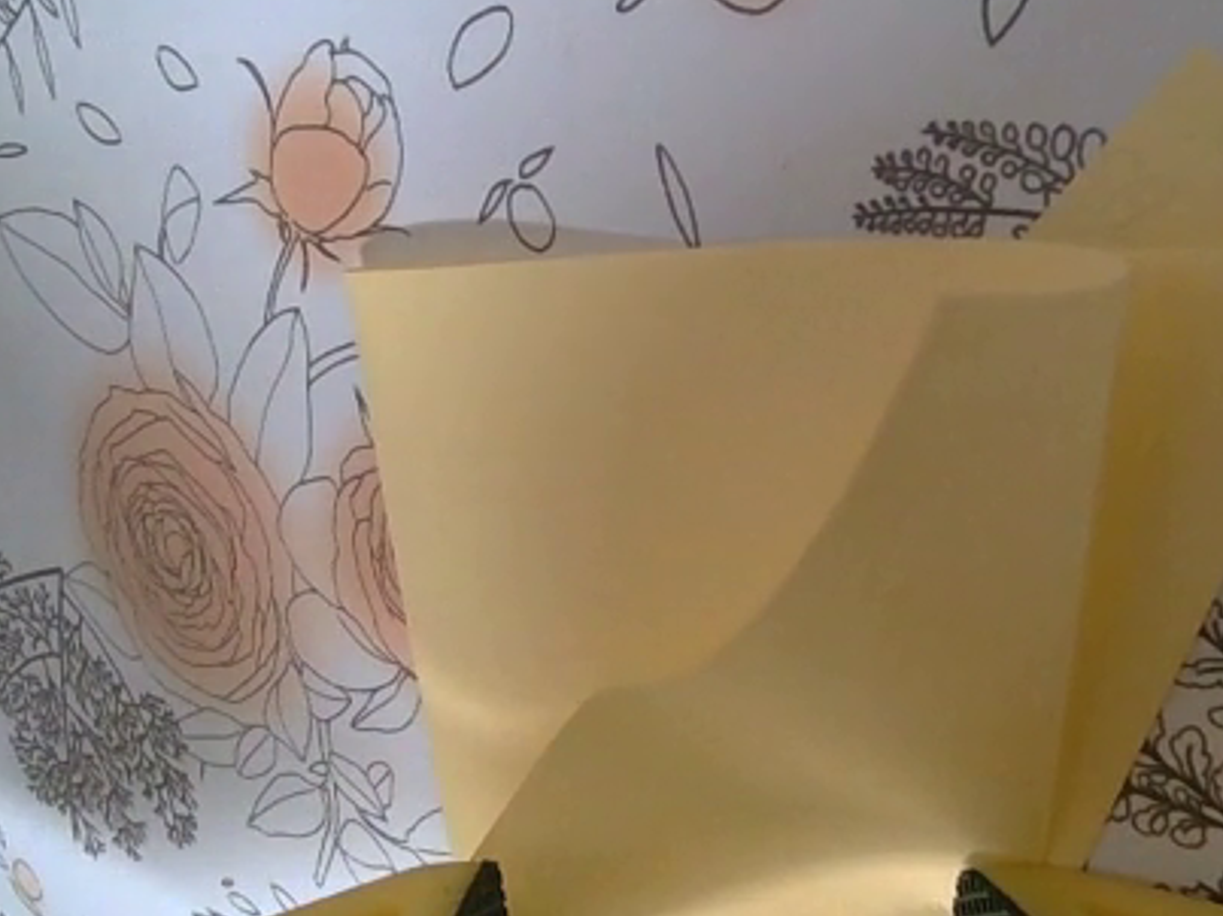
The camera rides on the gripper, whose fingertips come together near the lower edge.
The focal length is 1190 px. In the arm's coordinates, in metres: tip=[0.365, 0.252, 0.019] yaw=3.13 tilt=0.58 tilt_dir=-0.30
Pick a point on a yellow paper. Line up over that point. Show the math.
Yellow paper: pixel (763, 596)
Where the gripper would land: (789, 869)
Gap right in the image ≈ -0.001 m
Gap up in the image ≈ 0.025 m
Image right, in the arm's axes = (cos(yaw), sin(yaw)) = (cos(3.13), sin(3.13)) = (-1.000, 0.012)
Image up, in the arm's axes = (-sin(yaw), cos(yaw)) = (-0.012, -1.000)
Move = gap right · image right + gap up · image up = -0.001 · (-1.000, 0.012) + 0.025 · (-0.012, -1.000) = (0.001, -0.025) m
Goal = tip + move = (0.365, 0.252) + (0.001, -0.025) = (0.366, 0.227) m
Distance to move = √(0.001² + (-0.025)²) = 0.025 m
Lined up before the move (within 0.02 m)? 0.025 ≥ 0.02, so no
